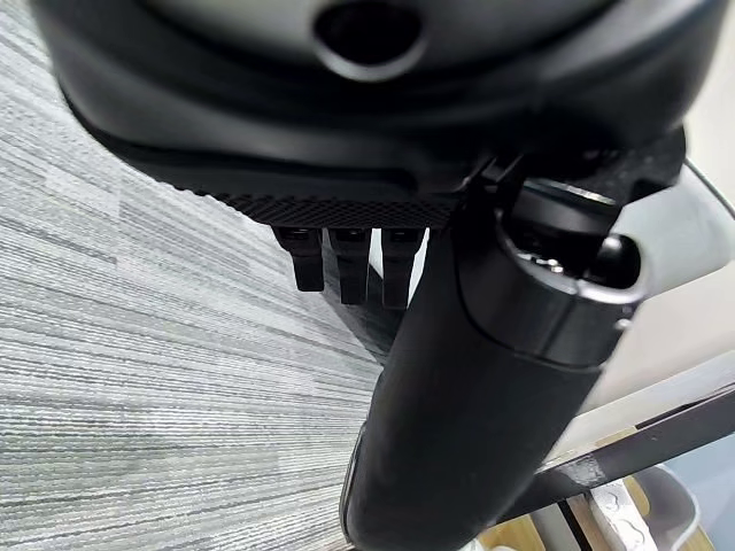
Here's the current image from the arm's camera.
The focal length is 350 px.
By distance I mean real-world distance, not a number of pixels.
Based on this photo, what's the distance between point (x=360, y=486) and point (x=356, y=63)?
11.1 cm
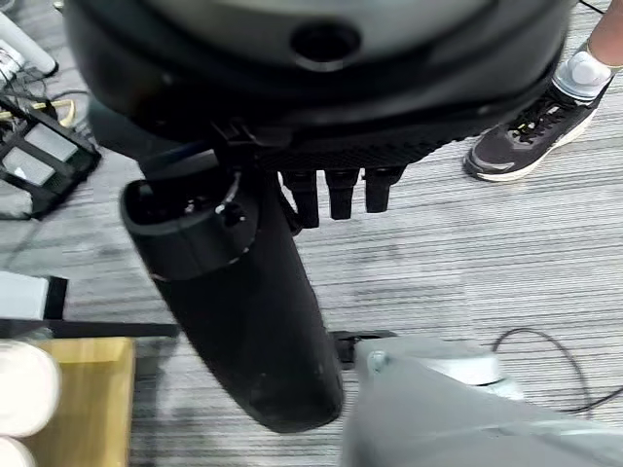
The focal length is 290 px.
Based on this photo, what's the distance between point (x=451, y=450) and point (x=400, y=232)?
51.3 cm
